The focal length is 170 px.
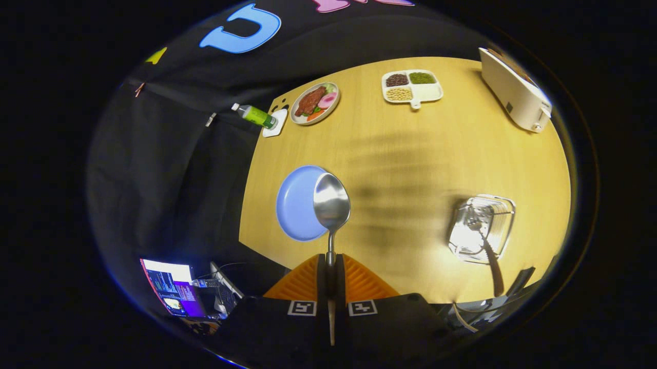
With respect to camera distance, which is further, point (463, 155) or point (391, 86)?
point (391, 86)

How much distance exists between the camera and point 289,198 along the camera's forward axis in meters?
0.462

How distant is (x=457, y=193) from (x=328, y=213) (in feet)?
0.815

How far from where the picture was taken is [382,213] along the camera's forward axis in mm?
327

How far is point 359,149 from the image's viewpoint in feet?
1.277

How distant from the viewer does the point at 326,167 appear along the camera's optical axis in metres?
0.434

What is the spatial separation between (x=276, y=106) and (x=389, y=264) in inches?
33.53

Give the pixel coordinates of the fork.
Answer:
[485, 244]

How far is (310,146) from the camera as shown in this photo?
484 millimetres

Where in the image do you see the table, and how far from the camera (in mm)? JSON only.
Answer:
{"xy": [410, 154], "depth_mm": 314}

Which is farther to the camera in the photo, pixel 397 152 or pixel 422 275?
pixel 397 152

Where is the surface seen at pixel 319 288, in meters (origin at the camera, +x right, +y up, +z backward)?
(-0.008, -0.067, -0.085)

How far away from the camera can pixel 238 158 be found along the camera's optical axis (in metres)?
0.962

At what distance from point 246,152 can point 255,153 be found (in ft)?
1.367

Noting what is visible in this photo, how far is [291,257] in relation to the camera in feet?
1.433

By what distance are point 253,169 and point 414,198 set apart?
61.8 centimetres

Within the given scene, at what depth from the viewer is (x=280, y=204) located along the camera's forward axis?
1.503 ft

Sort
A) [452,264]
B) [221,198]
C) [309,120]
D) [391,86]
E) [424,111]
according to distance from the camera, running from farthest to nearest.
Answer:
[221,198], [309,120], [391,86], [424,111], [452,264]

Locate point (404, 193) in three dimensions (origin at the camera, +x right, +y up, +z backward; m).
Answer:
(0.140, -0.006, -0.310)
